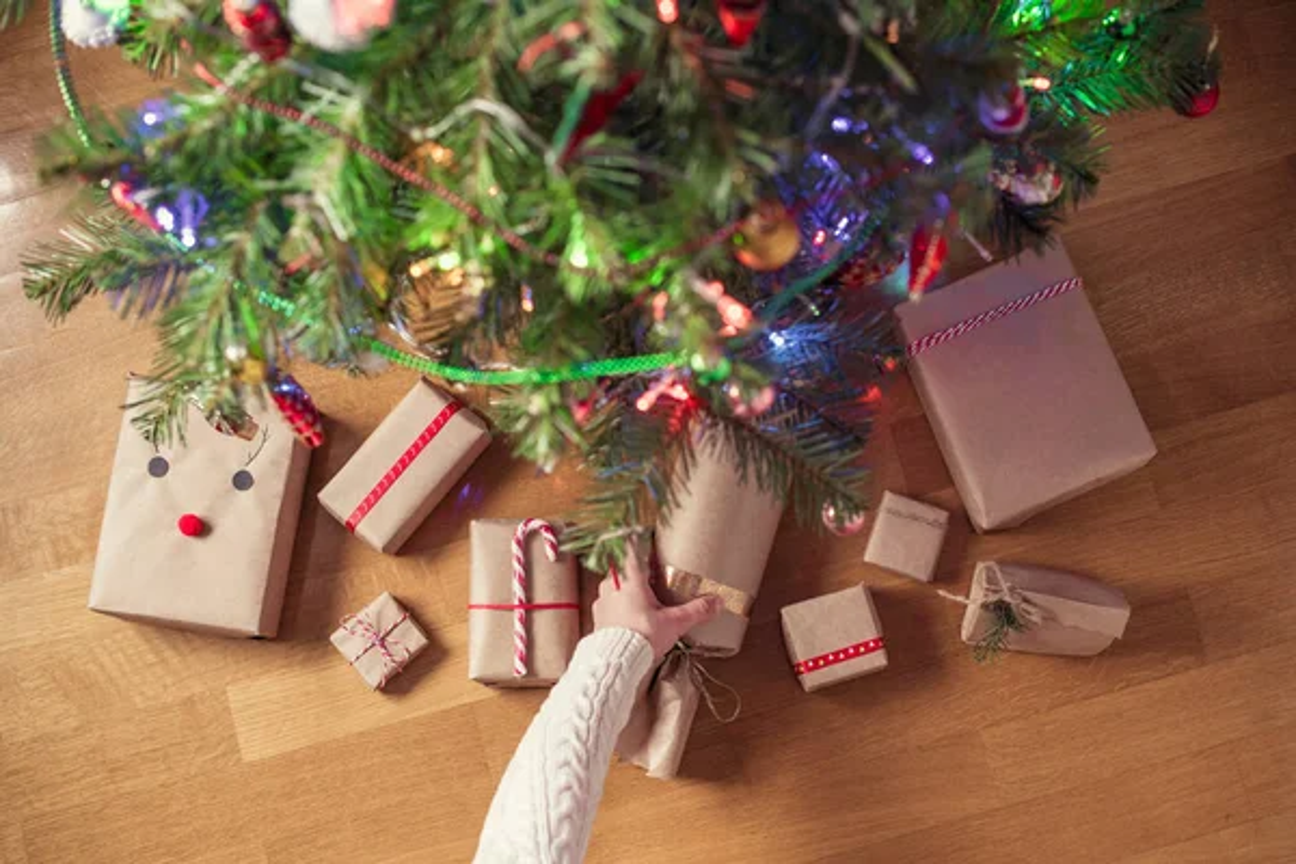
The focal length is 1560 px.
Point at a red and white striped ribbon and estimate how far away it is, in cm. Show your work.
Location: (990, 316)
Endpoints: (906, 351), (1078, 279)
Apparent span = sqrt((1078 - 906)**2 + (351 - 279)**2) = 186 px
True span ~ 22.0 cm
Distance from the camera = focal length * true span / apparent span = 1560 * 22.0 / 186 = 184.5 cm
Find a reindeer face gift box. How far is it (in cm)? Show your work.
Location: (201, 525)
Endpoints: (150, 621), (268, 409)
Apparent span = sqrt((268 - 150)**2 + (621 - 409)**2) = 243 px
True span ~ 29.0 cm
Distance from the camera = focal length * true span / apparent span = 1560 * 29.0 / 243 = 186.2 cm
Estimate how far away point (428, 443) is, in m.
1.868
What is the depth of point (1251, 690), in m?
1.911
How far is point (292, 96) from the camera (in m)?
1.245
